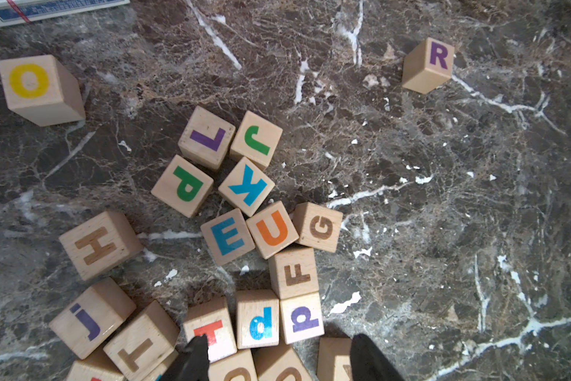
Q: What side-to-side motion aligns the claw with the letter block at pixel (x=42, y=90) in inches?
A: Just about 5.6 inches to the left.
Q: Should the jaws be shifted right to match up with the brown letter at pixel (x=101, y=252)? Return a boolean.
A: False
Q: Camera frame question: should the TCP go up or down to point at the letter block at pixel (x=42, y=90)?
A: Camera frame says up.
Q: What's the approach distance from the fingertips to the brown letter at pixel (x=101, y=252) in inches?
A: Roughly 2.4 inches.
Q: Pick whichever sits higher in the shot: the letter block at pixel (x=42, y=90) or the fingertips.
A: The letter block at pixel (x=42, y=90) is higher in the shot.
